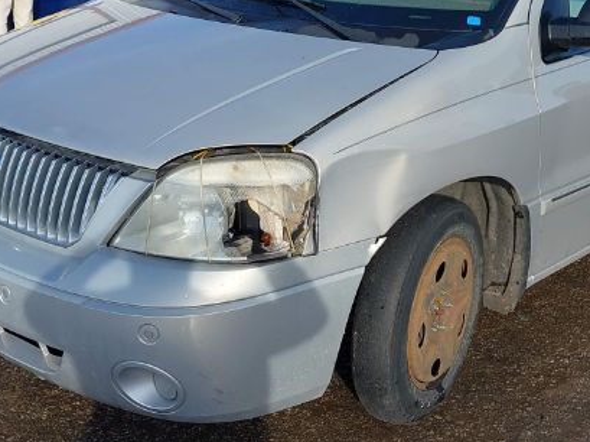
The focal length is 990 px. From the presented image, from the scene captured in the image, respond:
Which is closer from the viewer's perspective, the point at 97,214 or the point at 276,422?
the point at 97,214

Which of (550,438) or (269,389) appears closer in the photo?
(269,389)

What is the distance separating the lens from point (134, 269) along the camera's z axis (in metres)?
2.50

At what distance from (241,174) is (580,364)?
169 cm

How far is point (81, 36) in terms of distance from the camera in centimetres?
337

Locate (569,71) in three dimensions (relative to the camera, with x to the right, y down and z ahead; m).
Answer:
(0.93, -0.51, 3.29)

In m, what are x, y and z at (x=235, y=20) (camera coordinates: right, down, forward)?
(-0.20, -0.67, 3.30)

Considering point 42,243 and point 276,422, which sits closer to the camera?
point 42,243

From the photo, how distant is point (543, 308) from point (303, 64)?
1.73 metres

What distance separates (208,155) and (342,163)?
35cm

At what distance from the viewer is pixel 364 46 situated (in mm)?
2981

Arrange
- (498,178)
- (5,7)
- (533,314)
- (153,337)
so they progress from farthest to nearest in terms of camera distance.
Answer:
(5,7) > (533,314) > (498,178) > (153,337)

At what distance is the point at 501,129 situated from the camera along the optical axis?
9.89 feet

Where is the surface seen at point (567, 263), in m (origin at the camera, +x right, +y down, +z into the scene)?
(1.00, 0.16, 3.63)

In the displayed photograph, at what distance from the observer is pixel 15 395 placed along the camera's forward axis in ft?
10.9

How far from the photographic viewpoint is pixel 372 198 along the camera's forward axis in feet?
8.71

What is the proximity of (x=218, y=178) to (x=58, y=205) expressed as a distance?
0.46 meters

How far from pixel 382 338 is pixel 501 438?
0.61m

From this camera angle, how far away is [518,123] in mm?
3080

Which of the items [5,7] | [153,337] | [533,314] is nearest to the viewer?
[153,337]

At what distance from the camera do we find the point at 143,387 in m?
2.59

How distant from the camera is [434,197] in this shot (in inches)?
115

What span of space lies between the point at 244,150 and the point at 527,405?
1.41 m
